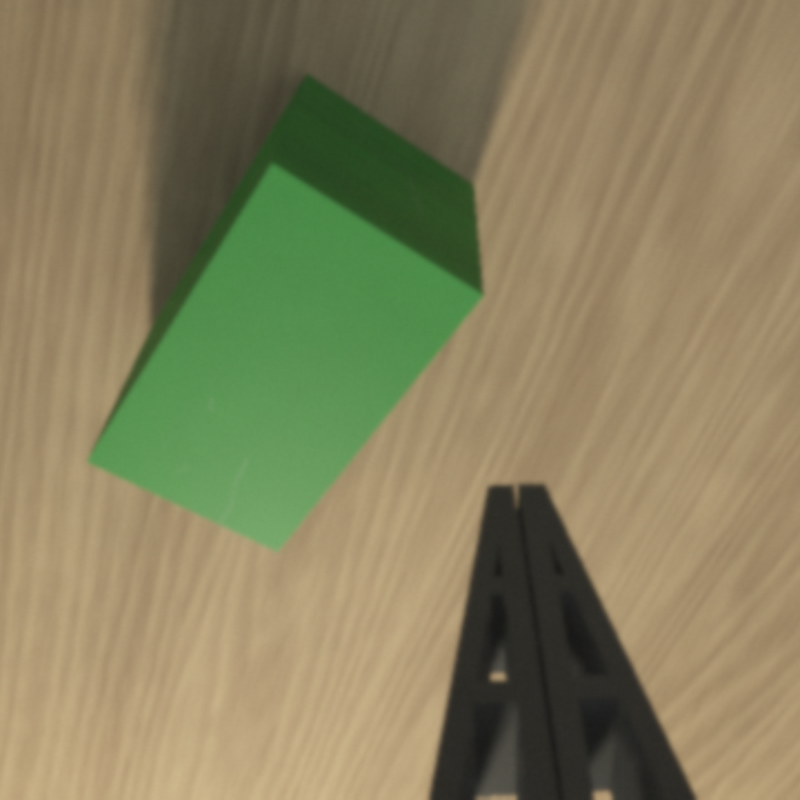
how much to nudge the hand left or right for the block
3.4 cm left, roughly.
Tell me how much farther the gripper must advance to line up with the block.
2.7 cm.
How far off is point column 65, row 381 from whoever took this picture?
Looks like 22.3 cm.
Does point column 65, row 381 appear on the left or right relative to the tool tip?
It's left for point column 65, row 381.
